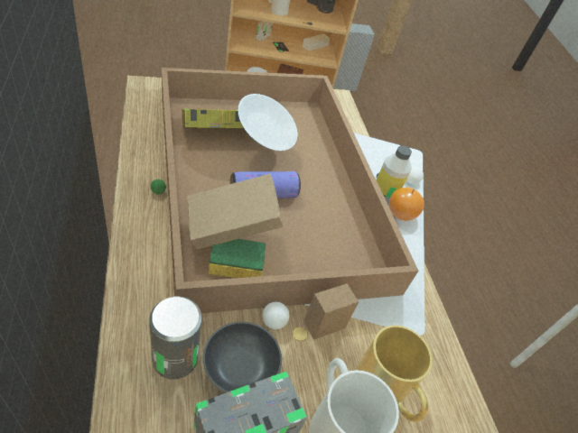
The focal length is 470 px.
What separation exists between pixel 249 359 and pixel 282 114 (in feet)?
1.778

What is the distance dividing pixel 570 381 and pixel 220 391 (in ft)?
5.669

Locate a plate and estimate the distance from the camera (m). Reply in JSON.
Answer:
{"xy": [267, 122], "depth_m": 1.011}

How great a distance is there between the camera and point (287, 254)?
865mm

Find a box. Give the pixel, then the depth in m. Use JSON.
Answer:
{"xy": [211, 118], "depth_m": 0.996}

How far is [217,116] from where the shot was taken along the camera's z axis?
3.274ft

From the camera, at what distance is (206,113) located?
3.249ft

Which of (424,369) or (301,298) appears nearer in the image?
(424,369)

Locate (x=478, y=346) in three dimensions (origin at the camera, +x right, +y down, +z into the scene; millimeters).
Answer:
(755, 520, 1886)

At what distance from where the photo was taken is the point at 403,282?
2.686ft

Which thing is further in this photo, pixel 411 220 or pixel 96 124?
pixel 96 124

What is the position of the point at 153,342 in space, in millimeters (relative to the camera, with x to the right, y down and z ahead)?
(-178, 165, 619)

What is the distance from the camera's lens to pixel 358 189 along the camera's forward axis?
0.994 meters

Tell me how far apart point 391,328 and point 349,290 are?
0.091m

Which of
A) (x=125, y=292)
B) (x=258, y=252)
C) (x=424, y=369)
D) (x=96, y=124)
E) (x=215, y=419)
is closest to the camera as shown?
(x=215, y=419)

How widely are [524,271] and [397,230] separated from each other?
164.9 cm

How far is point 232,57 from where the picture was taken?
7.825 ft

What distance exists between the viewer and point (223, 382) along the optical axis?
0.678 metres

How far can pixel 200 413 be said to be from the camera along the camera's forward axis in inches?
22.83

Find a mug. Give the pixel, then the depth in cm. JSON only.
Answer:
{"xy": [355, 404], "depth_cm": 68.0}

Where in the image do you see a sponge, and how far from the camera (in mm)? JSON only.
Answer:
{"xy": [237, 259], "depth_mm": 792}
